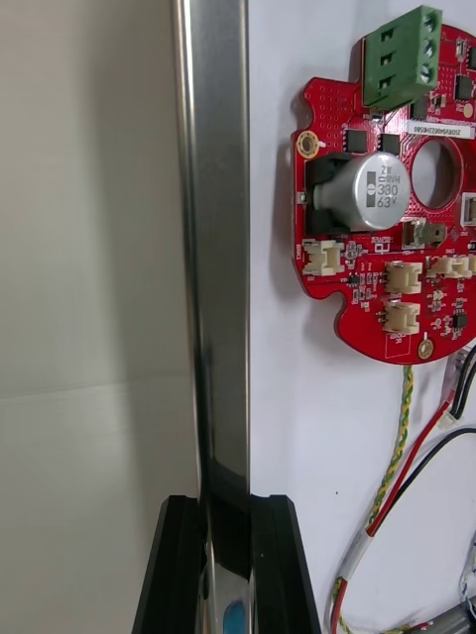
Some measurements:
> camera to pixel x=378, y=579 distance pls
around 0.21 m
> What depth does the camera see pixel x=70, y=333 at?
around 0.11 m
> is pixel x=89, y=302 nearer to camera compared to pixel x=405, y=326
yes
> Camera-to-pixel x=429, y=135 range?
around 0.12 m
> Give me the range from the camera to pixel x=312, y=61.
around 0.11 m
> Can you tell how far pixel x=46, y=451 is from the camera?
around 0.12 m
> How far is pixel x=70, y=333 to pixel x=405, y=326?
around 0.11 m
